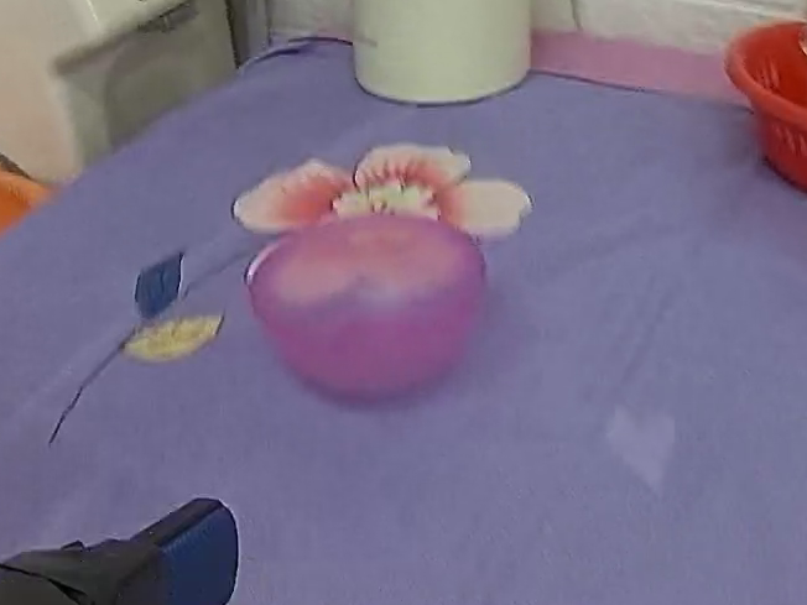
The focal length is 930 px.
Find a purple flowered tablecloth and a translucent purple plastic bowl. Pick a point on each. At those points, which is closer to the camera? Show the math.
Purple flowered tablecloth: pixel (723, 365), depth ≈ 40.7 cm
Translucent purple plastic bowl: pixel (366, 324), depth ≈ 36.5 cm
Depths: 36.5 < 40.7
Closer to the camera: translucent purple plastic bowl
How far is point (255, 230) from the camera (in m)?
0.500
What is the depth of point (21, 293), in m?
0.451
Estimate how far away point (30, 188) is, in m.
0.688
